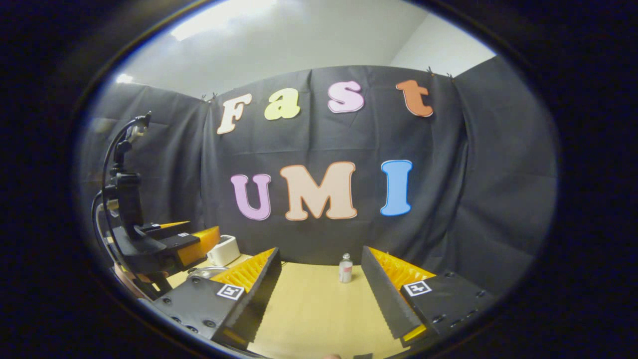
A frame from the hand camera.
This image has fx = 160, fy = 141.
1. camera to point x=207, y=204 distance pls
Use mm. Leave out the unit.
855
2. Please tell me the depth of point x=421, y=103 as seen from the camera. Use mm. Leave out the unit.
645
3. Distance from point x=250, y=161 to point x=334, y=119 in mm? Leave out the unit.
507
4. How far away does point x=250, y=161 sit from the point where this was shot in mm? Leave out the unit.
794
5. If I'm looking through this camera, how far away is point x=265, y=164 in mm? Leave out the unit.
793
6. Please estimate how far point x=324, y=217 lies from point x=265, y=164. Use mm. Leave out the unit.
436
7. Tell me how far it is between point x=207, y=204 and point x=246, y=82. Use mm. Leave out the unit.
950
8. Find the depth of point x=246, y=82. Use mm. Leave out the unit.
768
